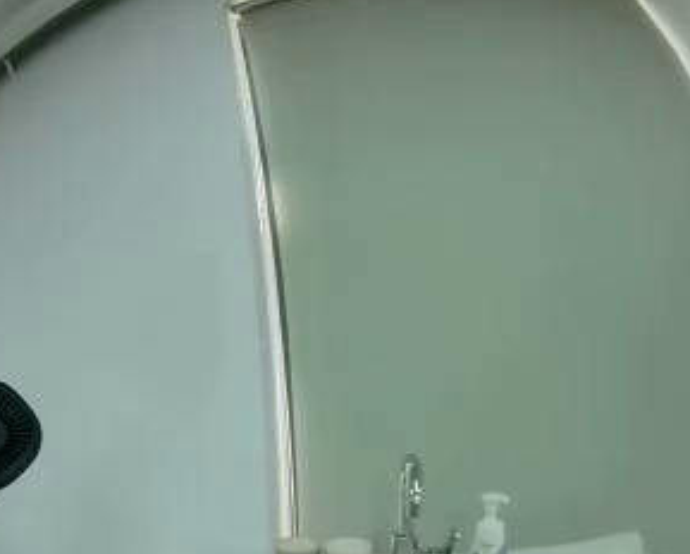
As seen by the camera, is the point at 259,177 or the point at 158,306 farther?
the point at 259,177

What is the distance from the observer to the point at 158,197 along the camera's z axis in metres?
0.855

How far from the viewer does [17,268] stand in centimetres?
83.3

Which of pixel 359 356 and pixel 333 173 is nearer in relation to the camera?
pixel 359 356

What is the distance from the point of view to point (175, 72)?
3.306 ft

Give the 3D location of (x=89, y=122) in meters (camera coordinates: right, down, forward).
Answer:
(-0.737, -0.553, 0.985)

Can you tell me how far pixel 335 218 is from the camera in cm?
95.1

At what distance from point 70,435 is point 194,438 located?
0.368 meters

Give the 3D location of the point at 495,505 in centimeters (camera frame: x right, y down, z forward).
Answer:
(27.9, 34.8, 54.8)

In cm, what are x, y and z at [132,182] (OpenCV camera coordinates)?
(-53.0, -28.5, 87.9)

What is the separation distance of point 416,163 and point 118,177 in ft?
2.535

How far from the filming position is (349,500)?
28.60 inches

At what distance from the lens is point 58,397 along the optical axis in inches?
27.01

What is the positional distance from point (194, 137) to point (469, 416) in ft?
3.051

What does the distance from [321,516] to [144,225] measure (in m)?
0.830

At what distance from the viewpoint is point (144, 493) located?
60.5cm

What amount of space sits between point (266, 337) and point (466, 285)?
1.543 ft

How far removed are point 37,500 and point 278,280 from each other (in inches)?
35.37

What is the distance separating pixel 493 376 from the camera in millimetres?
819

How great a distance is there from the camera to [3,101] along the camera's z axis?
3.725 ft

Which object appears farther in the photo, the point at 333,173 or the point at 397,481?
the point at 333,173
